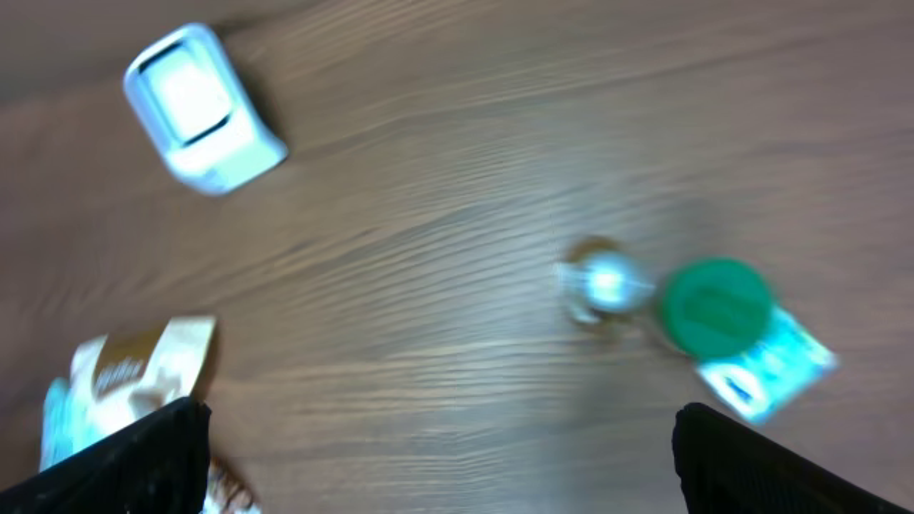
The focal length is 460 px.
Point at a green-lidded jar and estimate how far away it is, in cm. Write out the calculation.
Pixel: (716, 306)
Opposite edges: (700, 262), (730, 354)
Size in pixels = sqrt((730 - 700)^2 + (354 - 262)^2) = 97 px
Physical size ≈ 5.8 cm
Distance = focal length * physical size / size in pixels = 460 * 5.8 / 97 = 27.5 cm
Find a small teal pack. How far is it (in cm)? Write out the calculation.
Pixel: (757, 379)
Opposite edges: (722, 399), (809, 334)
Size in pixels = sqrt((809 - 722)^2 + (399 - 334)^2) = 109 px
Physical size ≈ 7.5 cm
Distance = focal length * physical size / size in pixels = 460 * 7.5 / 109 = 31.7 cm
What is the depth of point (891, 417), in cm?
32.5
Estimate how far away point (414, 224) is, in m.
0.43
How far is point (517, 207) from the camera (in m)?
0.41
